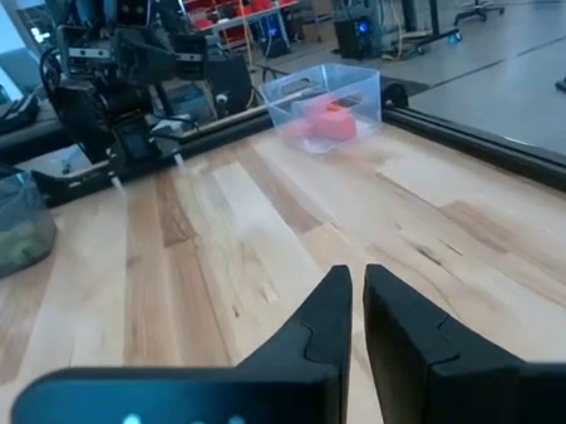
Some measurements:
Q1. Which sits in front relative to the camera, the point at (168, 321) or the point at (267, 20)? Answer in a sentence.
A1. In this photo, of the point at (168, 321) and the point at (267, 20), the one closer to the camera is the point at (168, 321).

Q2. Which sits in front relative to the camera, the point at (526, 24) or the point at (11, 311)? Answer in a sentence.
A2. In this photo, of the point at (526, 24) and the point at (11, 311), the one closer to the camera is the point at (11, 311).

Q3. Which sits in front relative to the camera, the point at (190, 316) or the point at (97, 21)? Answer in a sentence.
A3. In this photo, of the point at (190, 316) and the point at (97, 21), the one closer to the camera is the point at (190, 316).

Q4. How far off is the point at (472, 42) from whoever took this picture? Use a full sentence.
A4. The distance between the camera and the point at (472, 42) comes out to 176.1 in.

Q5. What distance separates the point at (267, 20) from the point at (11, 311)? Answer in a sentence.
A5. The point at (267, 20) and the point at (11, 311) are 204.1 in apart.

